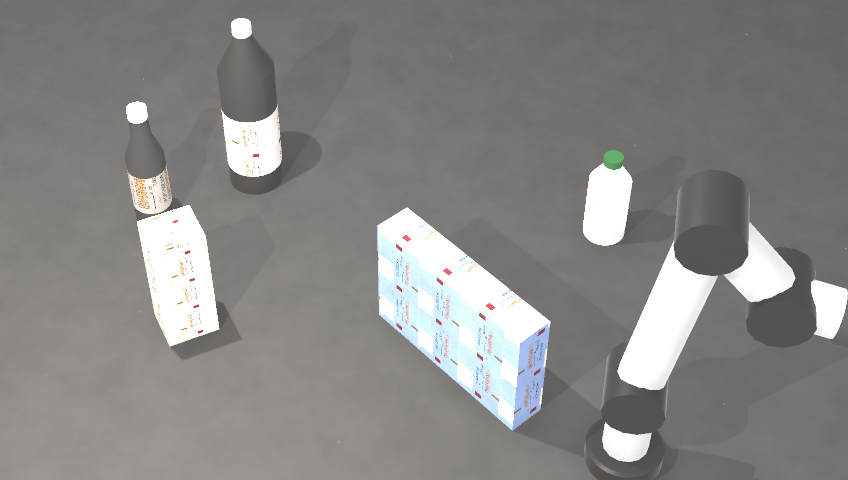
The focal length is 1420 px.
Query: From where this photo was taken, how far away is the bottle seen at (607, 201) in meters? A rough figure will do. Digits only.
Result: 2.2
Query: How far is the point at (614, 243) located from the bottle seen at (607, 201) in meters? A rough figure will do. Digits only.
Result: 0.1
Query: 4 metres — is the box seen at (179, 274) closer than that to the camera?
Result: Yep.
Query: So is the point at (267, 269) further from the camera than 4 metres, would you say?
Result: Nope.
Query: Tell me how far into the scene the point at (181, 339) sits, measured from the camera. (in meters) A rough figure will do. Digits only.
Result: 2.1
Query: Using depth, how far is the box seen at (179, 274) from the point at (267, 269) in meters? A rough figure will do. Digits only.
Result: 0.2
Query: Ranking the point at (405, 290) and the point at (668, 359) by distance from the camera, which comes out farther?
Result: point at (405, 290)
